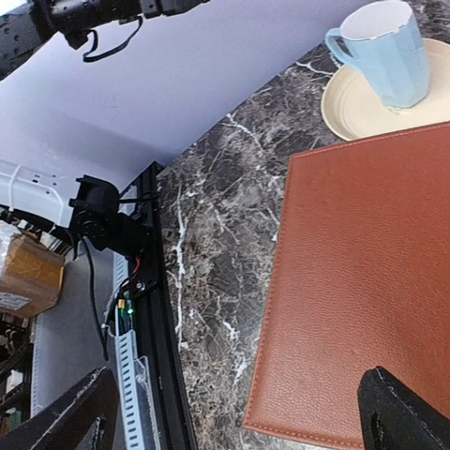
Q1. Which side of the fingers is the cream saucer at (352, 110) on, and how far over? No need to be exact.
A1. right 0.15m

Q2. Which side of the fingers is the blue mug on, and how far over? No need to be exact.
A2. right 0.13m

Q3. How far in front of the end effector tip, along its axis, is the blue mug? No need to be exact.
A3. about 0.24m

Q4. How far must I push the gripper forward so the fingertips line up with the cream saucer? No need to be exact.
A4. about 0.34m

